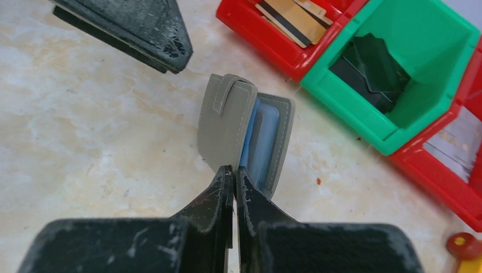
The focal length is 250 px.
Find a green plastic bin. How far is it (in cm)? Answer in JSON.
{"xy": [431, 38], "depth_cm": 30.1}
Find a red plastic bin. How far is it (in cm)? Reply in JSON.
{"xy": [238, 13], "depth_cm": 26.2}
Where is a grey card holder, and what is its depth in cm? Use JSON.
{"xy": [231, 95], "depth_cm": 15.7}
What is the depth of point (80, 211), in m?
0.20
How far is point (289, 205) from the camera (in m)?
0.24
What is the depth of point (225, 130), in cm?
15.4
